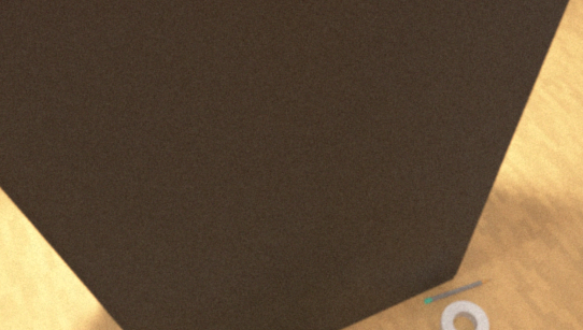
Query: What distance is the point at (380, 284) from the camera at (inches)? Say it as you would aloud.
Result: twenty-seven inches
Query: the depth at the pencil @ (455, 291) (inches)? Say it as you would aloud.
Result: thirty inches
Query: From this vantage point, how far off is the point at (563, 268) (inches)? Say it as you would aloud.
Result: thirty-one inches
Query: Where along the depth axis is the point at (456, 278), counting from the camera (inches)? Say it as you would aloud.
Result: thirty-one inches
Query: Work out how far the point at (315, 321) is from the camera's viewpoint. Measure in inches. Say it as you would aloud.
Result: twenty-eight inches
Query: Find the distance between the point at (29, 147) and the camera. Measure in inches. Say it as you would aloud.
Result: thirteen inches
Query: Guess how far the point at (61, 75) is from the lens. Measure in inches. Say it as you would aloud.
Result: twelve inches
Query: distance camera the point at (171, 102)
Measure in inches. Say it as you would aloud.
Result: thirteen inches
